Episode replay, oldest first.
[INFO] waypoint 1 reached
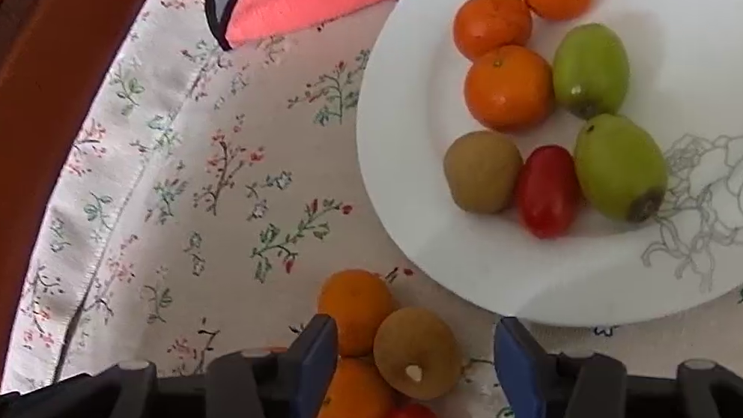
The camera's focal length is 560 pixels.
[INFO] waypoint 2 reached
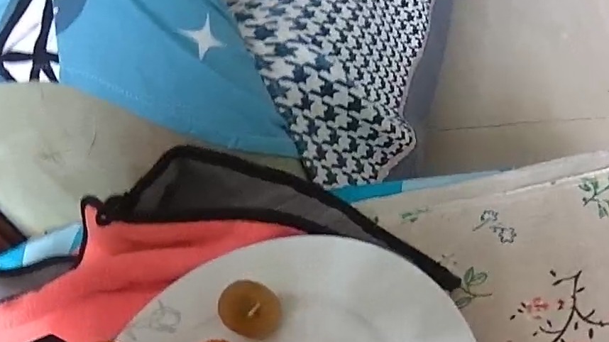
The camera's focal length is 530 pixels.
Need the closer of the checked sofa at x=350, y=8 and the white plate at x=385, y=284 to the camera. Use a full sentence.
In the depth comparison of the checked sofa at x=350, y=8 and the white plate at x=385, y=284, the closer one is the white plate.

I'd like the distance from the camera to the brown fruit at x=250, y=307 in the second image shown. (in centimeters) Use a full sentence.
The camera sees the brown fruit at x=250, y=307 in the second image shown at a depth of 23.5 cm.

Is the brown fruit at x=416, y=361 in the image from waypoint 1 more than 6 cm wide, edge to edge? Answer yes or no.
No.

